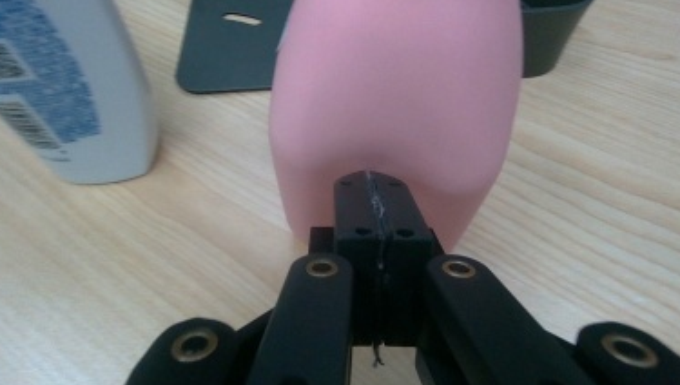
Is the camera closer to pixel (x=182, y=182) than to pixel (x=71, y=137)?
[A] Yes
[B] No
-> [B] No
Please identify which of pixel (x=116, y=37) and pixel (x=11, y=246) is nearest the camera.
[A] pixel (x=116, y=37)
[B] pixel (x=11, y=246)
-> [A] pixel (x=116, y=37)
Where along the depth axis is pixel (x=113, y=19), counting from the camera?
[A] 2.6 inches
[B] 5.0 inches
[C] 1.4 inches
[D] 0.7 inches
-> [B] 5.0 inches
If I drew a straight line from pixel (x=182, y=182) to pixel (x=330, y=64), how long would it be?
[A] 2.2 inches
[B] 7.8 inches
[C] 4.1 inches
[D] 1.1 inches
-> [C] 4.1 inches
Compare the depth of pixel (x=330, y=64) and pixel (x=256, y=138). Which is farther?
[A] pixel (x=330, y=64)
[B] pixel (x=256, y=138)
-> [B] pixel (x=256, y=138)
